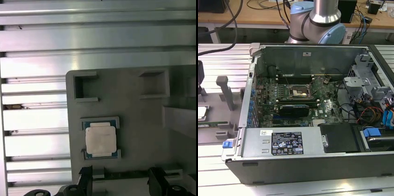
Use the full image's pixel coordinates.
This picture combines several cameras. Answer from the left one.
[INFO] the cpu at (100, 139) to the spot at pixel (121, 179) straight line (mm): 62
[INFO] depth to the cpu at (100, 139) (mm): 259
[INFO] distance the spot at pixel (42, 98) to the spot at pixel (91, 9) (mm): 153
[INFO] the spot at pixel (33, 7) to the spot at pixel (117, 34) dist (mm): 132
[INFO] the spot at pixel (91, 9) depth estimate (mm): 281
